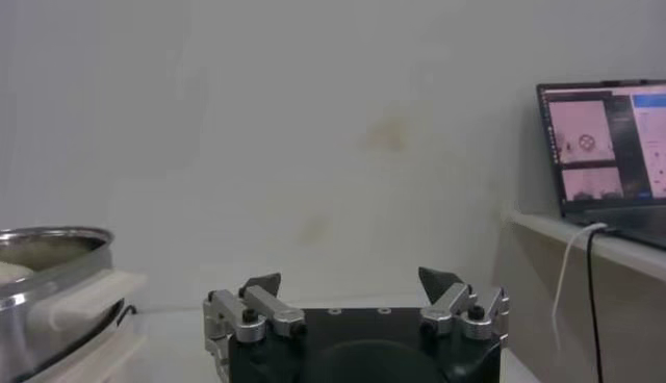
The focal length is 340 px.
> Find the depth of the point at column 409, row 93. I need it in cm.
64.4
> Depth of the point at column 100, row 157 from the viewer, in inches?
24.0
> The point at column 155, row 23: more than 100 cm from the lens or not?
nope
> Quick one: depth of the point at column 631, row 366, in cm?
73.0
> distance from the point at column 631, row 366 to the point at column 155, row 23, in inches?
45.7
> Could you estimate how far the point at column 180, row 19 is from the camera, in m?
0.585
